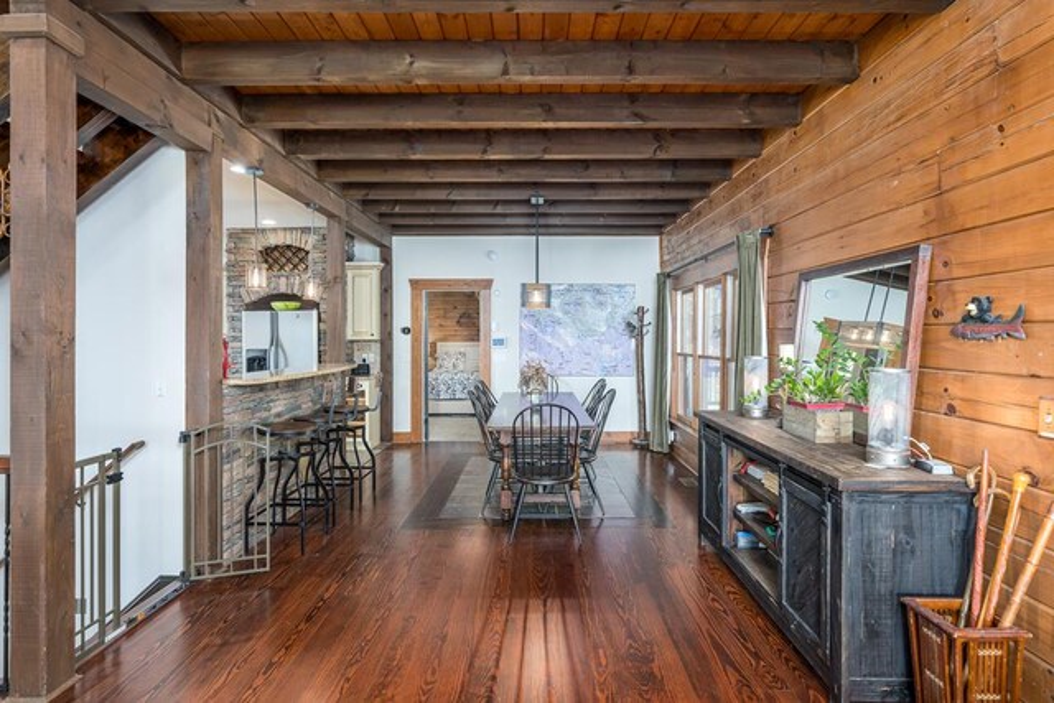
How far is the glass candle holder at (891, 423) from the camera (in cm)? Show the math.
Endpoints: (890, 368), (887, 468)
Physical size: about 38.9 cm
Size in pixels = sqrt((890 - 887)^2 + (468 - 368)^2) = 100 px
Focal length: about 560 px
Distance from the camera = focal length * physical size / size in pixels = 560 * 38.9 / 100 = 217.8 cm
